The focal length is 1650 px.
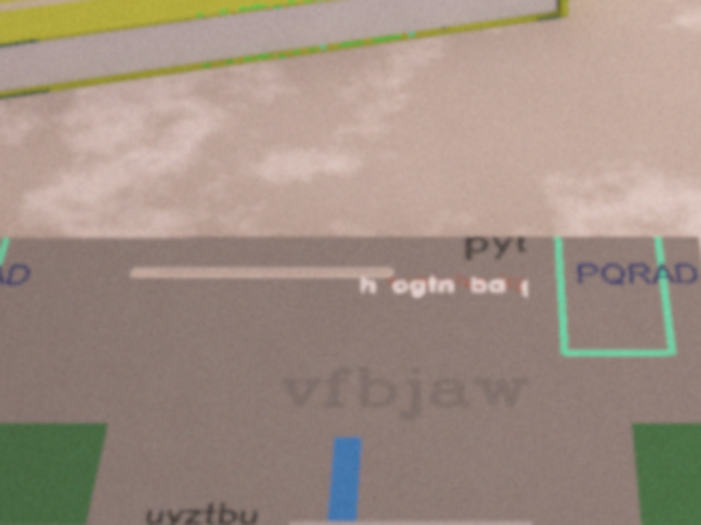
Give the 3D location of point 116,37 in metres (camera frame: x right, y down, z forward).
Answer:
(-0.055, -0.053, 0.388)

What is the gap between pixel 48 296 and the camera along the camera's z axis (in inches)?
12.87

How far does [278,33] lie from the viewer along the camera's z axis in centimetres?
39.5

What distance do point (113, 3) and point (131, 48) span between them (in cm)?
1.2

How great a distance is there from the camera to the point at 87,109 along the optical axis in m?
0.387

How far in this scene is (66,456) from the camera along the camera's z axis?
11.67 inches

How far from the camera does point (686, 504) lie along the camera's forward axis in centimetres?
28.0

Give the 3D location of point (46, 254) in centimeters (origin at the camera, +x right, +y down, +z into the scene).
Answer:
(-6.1, -0.2, 33.6)

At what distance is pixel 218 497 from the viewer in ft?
0.943

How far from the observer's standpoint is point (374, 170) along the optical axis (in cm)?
36.6

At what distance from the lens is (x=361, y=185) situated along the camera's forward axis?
362mm

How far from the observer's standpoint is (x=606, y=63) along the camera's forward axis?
1.280 ft

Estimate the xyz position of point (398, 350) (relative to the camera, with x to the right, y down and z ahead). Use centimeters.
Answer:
(0.9, 1.7, 31.1)
